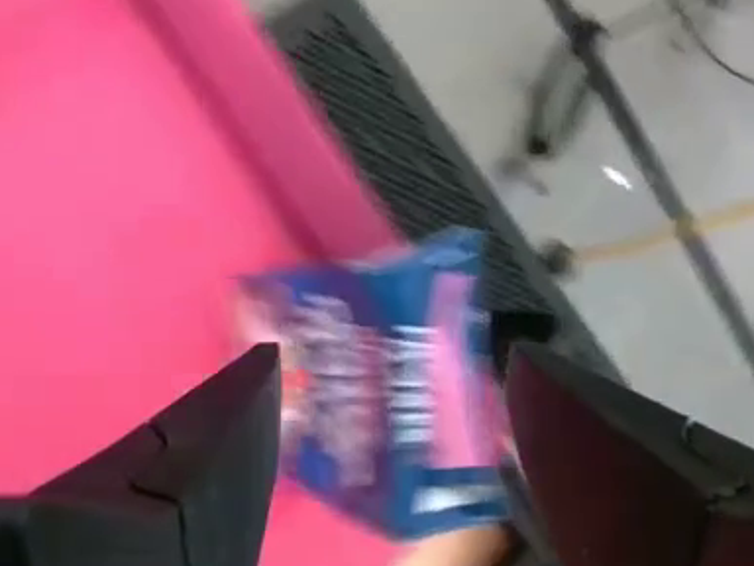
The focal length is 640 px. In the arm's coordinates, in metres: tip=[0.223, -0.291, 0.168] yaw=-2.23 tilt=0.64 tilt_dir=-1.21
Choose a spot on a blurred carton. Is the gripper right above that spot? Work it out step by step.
Blurred carton: at (376, 401)
Going straight down, the gripper lands at: (209, 369)
Error right in the image ~ 0.021 m
Error up in the image ~ -0.008 m
Image right, in the arm's axes = (cos(yaw), sin(yaw)) = (cos(-2.23), sin(-2.23)) = (-0.612, -0.790)
Image up, in the arm's axes = (-sin(yaw), cos(yaw)) = (0.790, -0.612)
Move = error right * image right + error up * image up = 0.021 * (-0.612, -0.790) + (-0.008) * (0.790, -0.612) = (-0.019, -0.012) m
Goal = tip + move = (0.223, -0.291) + (-0.019, -0.012) = (0.204, -0.303) m
Distance to move = sqrt((-0.019)**2 + (-0.012)**2) = 0.022 m
Lined up (within 0.02 m)? 0.022 >= 0.02, so no
